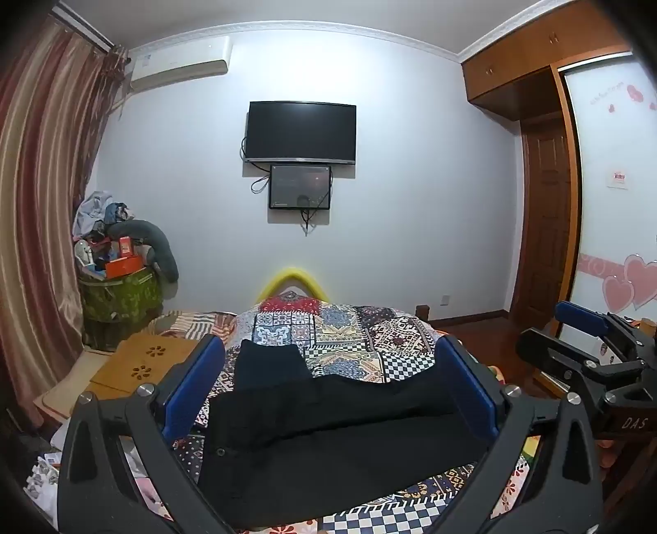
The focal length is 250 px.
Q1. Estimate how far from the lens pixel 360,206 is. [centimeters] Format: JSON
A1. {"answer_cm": 169.7}

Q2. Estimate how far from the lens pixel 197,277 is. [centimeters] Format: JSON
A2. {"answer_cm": 161.6}

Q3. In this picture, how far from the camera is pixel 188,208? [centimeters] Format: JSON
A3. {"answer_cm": 150.5}

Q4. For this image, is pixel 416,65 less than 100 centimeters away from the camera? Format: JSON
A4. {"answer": false}

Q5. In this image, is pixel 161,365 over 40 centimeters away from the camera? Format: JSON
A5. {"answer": true}

